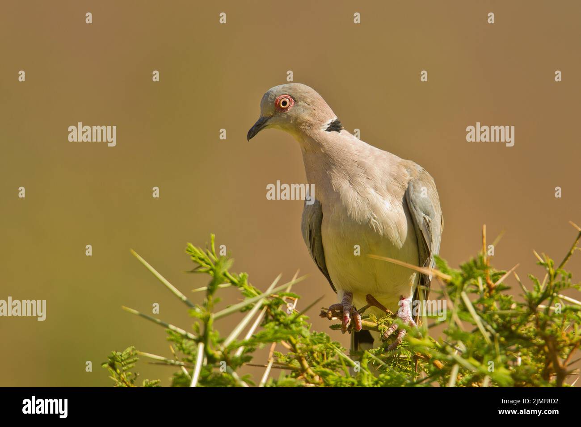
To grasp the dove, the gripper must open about 81 millimetres.
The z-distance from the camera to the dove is 465 millimetres.
